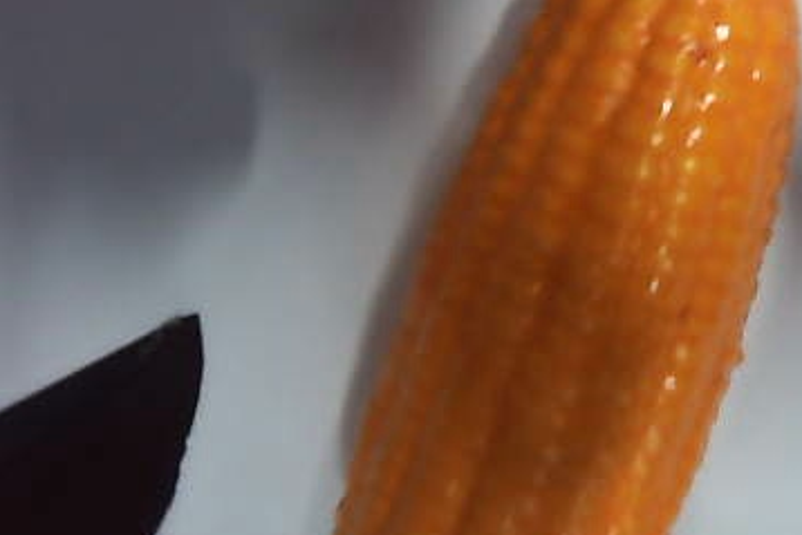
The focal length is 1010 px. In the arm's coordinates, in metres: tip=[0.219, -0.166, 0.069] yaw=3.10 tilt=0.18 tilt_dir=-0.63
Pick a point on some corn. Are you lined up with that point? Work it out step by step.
Corn: at (581, 294)
Where the gripper would land: (561, 310)
Gap right in the picture ≈ 0.003 m
Gap up in the picture ≈ 0.002 m
Picture right, in the arm's axes = (cos(yaw), sin(yaw)) = (cos(3.10), sin(3.10)) = (-0.999, 0.042)
Picture up, in the arm's axes = (-sin(yaw), cos(yaw)) = (-0.042, -0.999)
Move = gap right × picture right + gap up × picture up = 0.003 × (-0.999, 0.042) + 0.002 × (-0.042, -0.999) = (-0.003, -0.002) m
Target = tip + move = (0.219, -0.166) + (-0.003, -0.002) = (0.216, -0.168) m
Length of the move = √((-0.003)² + (-0.002)²) = 0.004 m
Lined up (within 0.02 m)? 0.004 < 0.02, so yes
